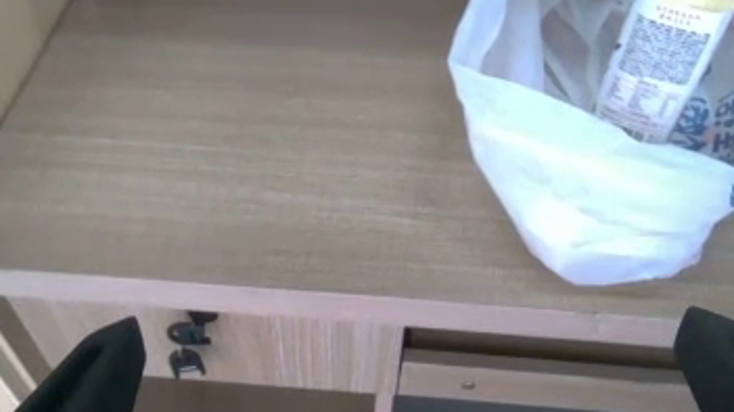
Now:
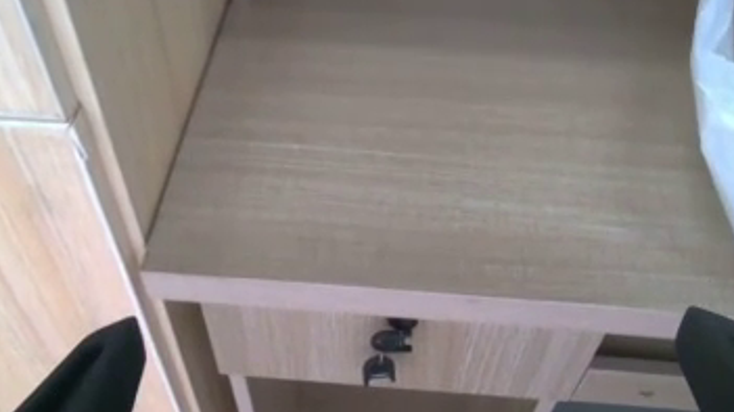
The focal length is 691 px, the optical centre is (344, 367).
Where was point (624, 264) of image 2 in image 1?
[411, 256]
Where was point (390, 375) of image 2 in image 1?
[199, 368]
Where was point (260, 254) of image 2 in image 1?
[48, 246]
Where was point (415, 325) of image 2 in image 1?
[215, 318]
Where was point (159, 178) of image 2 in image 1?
out of view
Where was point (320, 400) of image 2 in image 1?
[226, 398]
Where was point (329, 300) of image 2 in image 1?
[114, 292]
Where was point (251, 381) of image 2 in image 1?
hidden
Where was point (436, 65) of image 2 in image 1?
[265, 61]
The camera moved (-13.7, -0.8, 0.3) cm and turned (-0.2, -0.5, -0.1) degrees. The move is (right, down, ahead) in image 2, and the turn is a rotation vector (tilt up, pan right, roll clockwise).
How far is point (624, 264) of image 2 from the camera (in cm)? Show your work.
Same point in image 1: (411, 256)
Lens distortion: small
With the camera's turn undone = (411, 256) rotated by (0.2, 0.5, 0.1) degrees = (417, 254)
Parallax in x = 417 − 624 = -207 px
Pixels from centre = 417 − 344 = 73 px
Depth = (focal length × move right − pixels from centre × move ahead) / parallax = (691 × (-13.7) − 73 × 0.3) / (-207) = (-9466.7 − 21.9) / (-207) = -9488.6 / (-207) = 45.8 cm
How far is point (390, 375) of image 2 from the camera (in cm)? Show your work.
Same point in image 1: (199, 368)
Lens distortion: small
With the camera's turn undone = (199, 368) rotated by (0.2, 0.5, 0.1) degrees = (205, 365)
Parallax in x = 205 − 390 = -185 px
Pixels from centre = 205 − 344 = -139 px
Depth = (focal length × move right − pixels from centre × move ahead) / parallax = (691 × (-13.7) − (-139) × 0.3) / (-185) = (-9466.7 − (-41.7)) / (-185) = -9425 / (-185) = 50.9 cm
